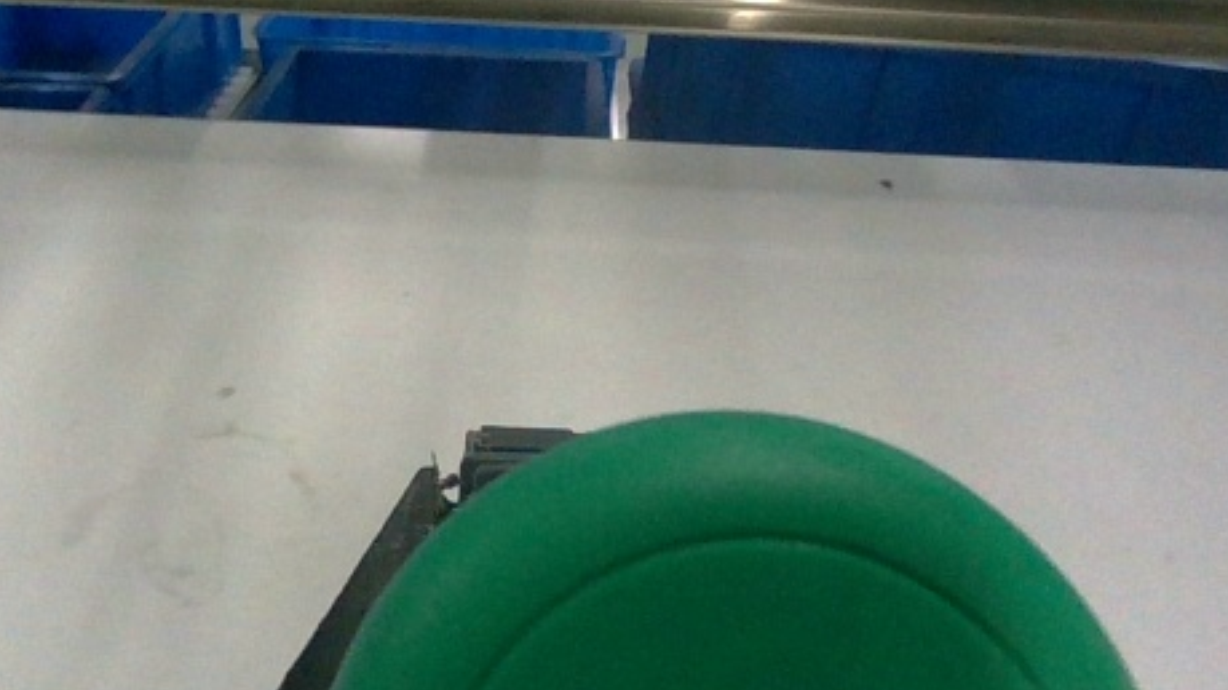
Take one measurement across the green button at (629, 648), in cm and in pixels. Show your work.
Physical size: about 5.0 cm
Opposite edges: (349, 648), (1114, 648)
Size in the image = 1114 - 349 = 765 px
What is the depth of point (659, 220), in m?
0.467
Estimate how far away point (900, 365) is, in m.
0.407
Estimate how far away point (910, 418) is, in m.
0.387
